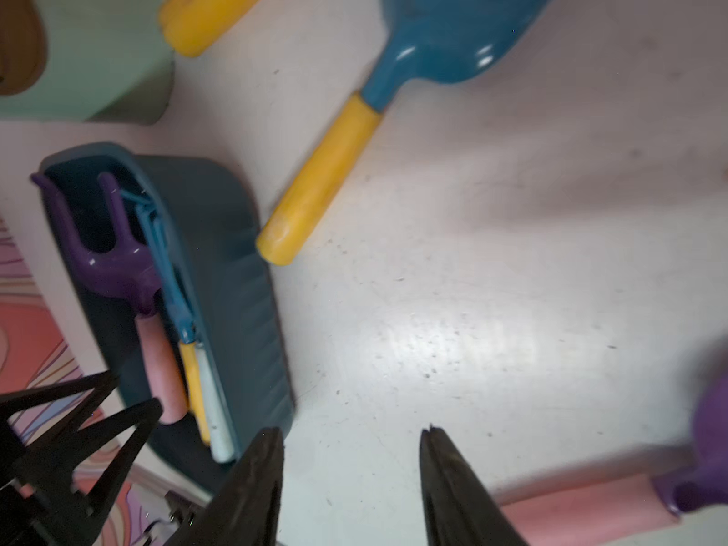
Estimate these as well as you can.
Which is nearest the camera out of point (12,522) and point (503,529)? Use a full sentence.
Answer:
Of the two, point (12,522) and point (503,529), the one nearest the camera is point (503,529).
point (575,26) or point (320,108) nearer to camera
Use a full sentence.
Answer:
In the comparison between point (575,26) and point (320,108), the closer to the camera is point (575,26).
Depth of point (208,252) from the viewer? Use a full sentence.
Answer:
The camera is separated from point (208,252) by 173 millimeters.
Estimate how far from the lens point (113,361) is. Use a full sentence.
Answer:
Measured from the camera, point (113,361) is 279 millimeters away.
